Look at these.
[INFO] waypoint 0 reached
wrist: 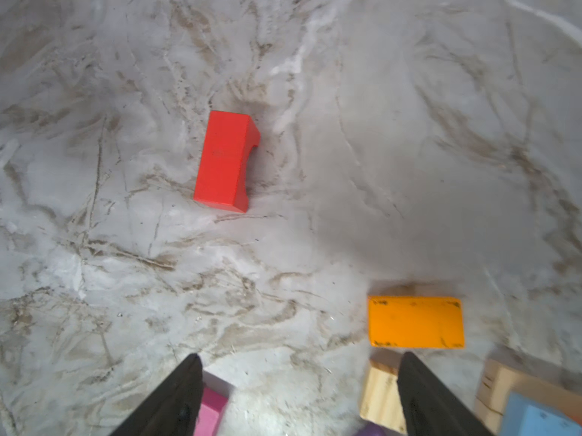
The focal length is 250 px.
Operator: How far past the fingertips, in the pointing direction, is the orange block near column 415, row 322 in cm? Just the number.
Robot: 5.6
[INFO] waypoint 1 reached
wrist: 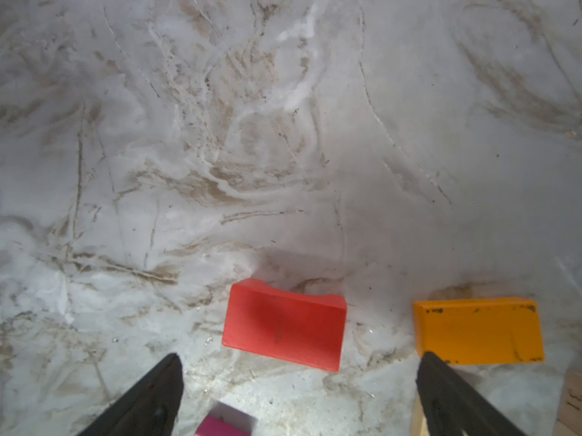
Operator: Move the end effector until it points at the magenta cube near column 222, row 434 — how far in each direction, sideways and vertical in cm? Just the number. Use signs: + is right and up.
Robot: -4.4, -8.0
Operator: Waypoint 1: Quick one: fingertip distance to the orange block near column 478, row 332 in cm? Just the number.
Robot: 9.9
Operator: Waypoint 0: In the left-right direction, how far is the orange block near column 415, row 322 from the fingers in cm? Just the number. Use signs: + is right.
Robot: +7.6
